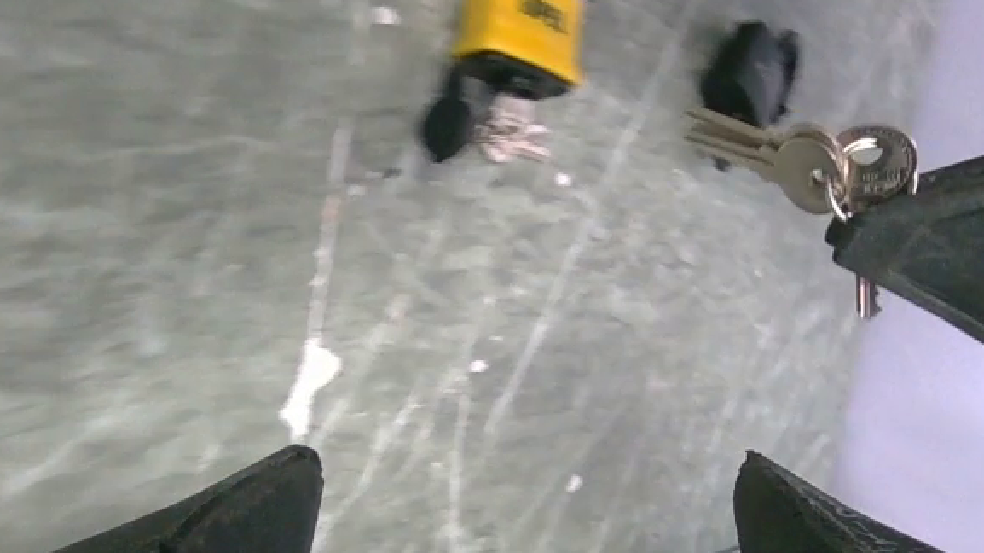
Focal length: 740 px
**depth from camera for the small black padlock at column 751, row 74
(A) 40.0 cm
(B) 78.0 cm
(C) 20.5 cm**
A

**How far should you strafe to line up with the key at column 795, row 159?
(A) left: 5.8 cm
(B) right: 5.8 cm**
B

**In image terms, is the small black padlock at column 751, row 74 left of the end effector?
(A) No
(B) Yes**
A

